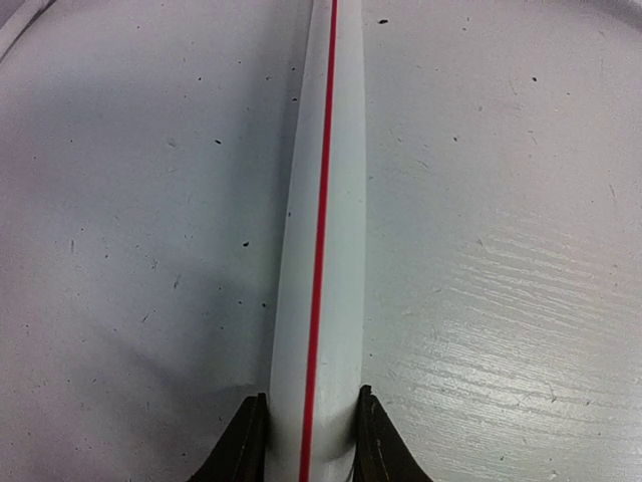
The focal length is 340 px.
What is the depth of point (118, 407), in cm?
10.3
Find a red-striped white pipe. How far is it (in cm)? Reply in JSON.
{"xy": [315, 381], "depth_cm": 9.1}
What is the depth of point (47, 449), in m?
0.097
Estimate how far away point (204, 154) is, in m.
0.139
